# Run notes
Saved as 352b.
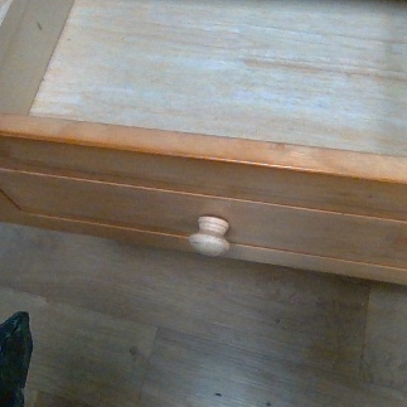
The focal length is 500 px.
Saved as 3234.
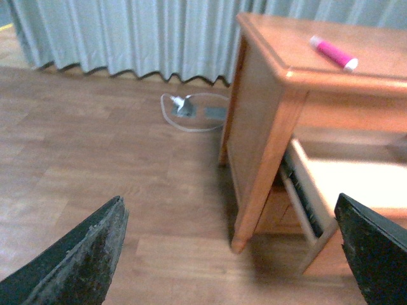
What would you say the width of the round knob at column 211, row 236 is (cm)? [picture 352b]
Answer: 2.0 centimeters
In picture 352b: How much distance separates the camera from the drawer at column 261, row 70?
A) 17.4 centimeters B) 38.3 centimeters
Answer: B) 38.3 centimeters
